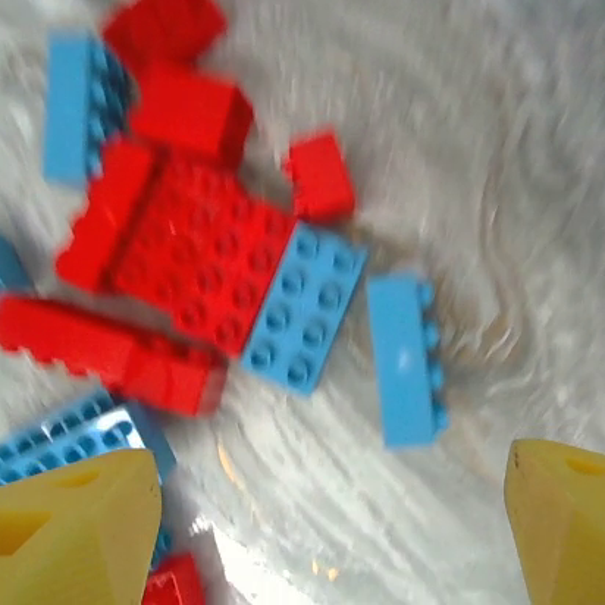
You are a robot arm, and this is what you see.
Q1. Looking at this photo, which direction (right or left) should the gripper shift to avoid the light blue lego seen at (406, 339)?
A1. left

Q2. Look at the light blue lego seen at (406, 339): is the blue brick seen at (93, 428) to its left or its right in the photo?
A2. left

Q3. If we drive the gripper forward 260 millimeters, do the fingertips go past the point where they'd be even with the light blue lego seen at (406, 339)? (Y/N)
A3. Y

